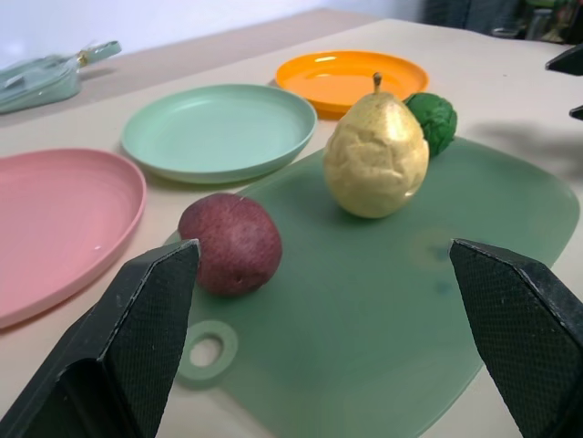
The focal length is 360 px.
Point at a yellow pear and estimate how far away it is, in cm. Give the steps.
Pixel: (377, 151)
Endpoints: (340, 205), (411, 112)
Span in the image = √((411 - 340)² + (205 - 112)²) = 117 px
True span ≈ 7.6 cm
Depth = focal length × true span / span in the image = 360 × 7.6 / 117 = 23.4 cm
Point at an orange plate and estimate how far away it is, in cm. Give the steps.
Pixel: (332, 79)
Endpoints: (278, 84), (427, 84)
Span in the image = 427 - 278 = 149 px
True span ≈ 18.7 cm
Depth = focal length × true span / span in the image = 360 × 18.7 / 149 = 45.2 cm
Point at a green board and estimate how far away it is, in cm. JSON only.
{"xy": [352, 347], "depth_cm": 18.7}
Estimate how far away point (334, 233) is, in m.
0.256
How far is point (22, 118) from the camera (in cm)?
44.0
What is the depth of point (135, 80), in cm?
52.8
